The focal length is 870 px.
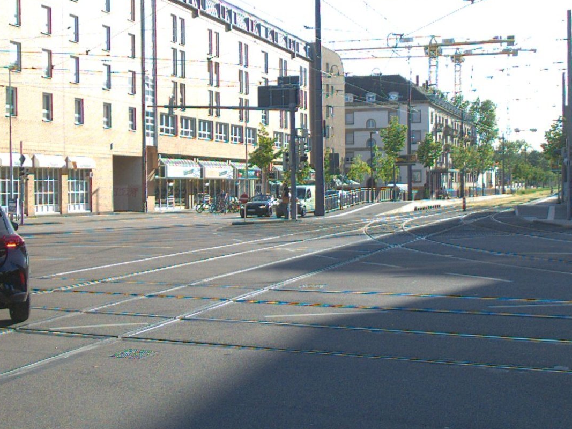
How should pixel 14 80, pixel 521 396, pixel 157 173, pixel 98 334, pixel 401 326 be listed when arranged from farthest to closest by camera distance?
pixel 157 173
pixel 14 80
pixel 401 326
pixel 98 334
pixel 521 396

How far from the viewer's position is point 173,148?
252 feet

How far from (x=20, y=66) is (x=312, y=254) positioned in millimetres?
40991

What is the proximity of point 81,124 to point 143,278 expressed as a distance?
49283 millimetres

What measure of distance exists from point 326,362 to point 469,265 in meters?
9.07

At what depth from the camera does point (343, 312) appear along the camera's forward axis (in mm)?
10116

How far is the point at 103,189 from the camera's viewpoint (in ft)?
209

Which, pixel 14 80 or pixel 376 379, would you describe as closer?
pixel 376 379

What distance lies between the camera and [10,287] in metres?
9.43

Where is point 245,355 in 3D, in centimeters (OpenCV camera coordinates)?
(-35, 117, 755)

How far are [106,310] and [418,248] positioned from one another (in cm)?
1099

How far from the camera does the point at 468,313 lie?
33.2ft

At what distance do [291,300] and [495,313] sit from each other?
2565 millimetres

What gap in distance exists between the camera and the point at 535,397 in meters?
6.17

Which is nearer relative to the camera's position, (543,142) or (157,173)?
(543,142)

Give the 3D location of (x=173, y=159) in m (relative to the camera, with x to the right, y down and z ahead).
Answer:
(-9.60, -4.51, 73.72)

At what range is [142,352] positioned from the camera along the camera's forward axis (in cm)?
771

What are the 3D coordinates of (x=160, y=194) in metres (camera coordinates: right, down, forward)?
(-10.86, -1.66, 74.30)

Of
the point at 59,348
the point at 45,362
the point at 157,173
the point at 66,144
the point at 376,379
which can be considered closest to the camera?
the point at 376,379

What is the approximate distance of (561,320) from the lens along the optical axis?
9.66m

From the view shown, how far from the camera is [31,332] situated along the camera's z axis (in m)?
8.67

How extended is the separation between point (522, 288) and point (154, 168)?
2453 inches

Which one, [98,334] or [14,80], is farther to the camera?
[14,80]
